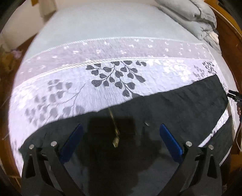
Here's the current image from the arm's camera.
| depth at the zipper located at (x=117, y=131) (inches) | 7.2 |
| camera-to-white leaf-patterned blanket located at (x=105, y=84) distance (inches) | 9.6 |
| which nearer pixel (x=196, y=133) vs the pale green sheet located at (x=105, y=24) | pixel (x=196, y=133) |
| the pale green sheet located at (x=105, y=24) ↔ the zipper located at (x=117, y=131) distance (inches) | 20.4 |
